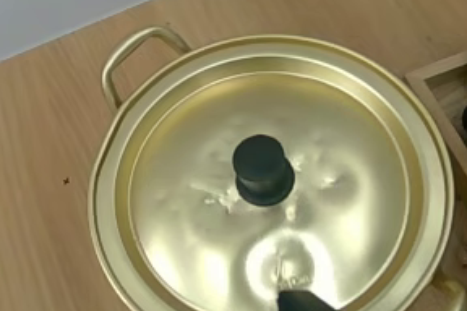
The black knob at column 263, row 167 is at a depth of 27.4 centimeters.
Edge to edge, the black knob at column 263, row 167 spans 2.5 centimeters.
